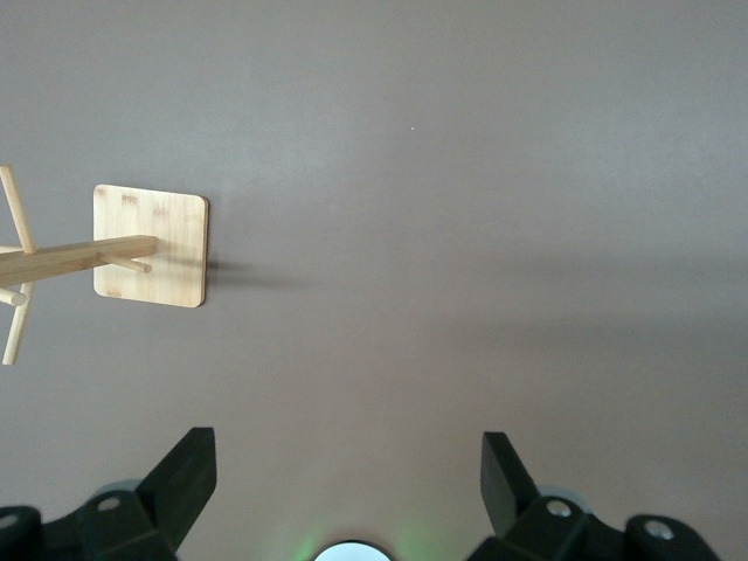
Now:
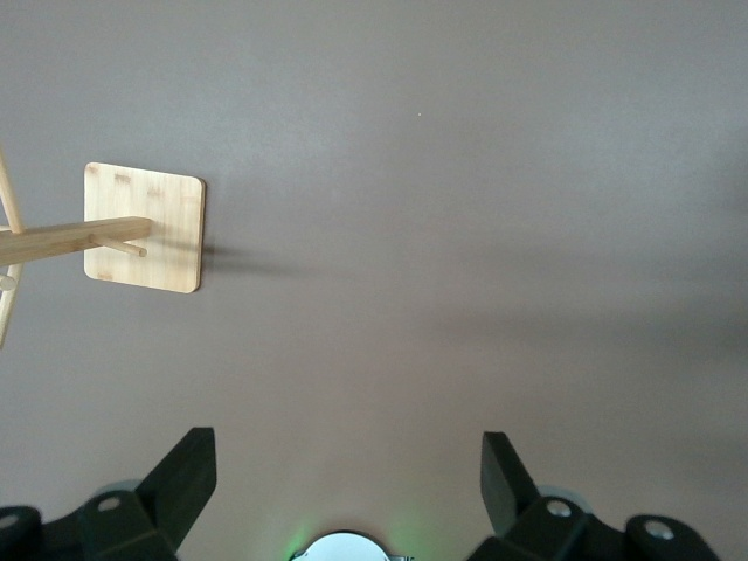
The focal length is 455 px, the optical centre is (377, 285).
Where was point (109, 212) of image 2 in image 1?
[117, 231]
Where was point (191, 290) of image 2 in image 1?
[196, 305]
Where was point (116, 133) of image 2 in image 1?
[122, 156]
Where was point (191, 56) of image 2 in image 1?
[192, 81]
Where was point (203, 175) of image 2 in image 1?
[206, 194]
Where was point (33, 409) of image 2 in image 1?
[46, 424]
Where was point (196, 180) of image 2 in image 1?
[200, 198]
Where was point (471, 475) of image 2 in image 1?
[476, 482]
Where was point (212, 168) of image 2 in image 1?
[214, 187]
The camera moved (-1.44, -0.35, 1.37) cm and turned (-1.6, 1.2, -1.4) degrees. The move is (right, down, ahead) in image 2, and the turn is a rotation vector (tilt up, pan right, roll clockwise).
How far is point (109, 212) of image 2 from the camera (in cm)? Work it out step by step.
In image 1: (117, 231)
Lens distortion: small
Corrected for the turn = (117, 231) rotated by (1.6, -1.2, 1.4) degrees = (105, 211)
Parallax in x = 105 − 109 = -4 px, too small to triangulate
Estimated depth ≈ 60.9 cm
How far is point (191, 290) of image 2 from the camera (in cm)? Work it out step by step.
In image 1: (196, 305)
Lens distortion: small
Corrected for the turn = (196, 305) rotated by (1.6, -1.2, 1.4) degrees = (185, 288)
Parallax in x = 185 − 191 = -6 px, too small to triangulate
Estimated depth ≈ 62.7 cm
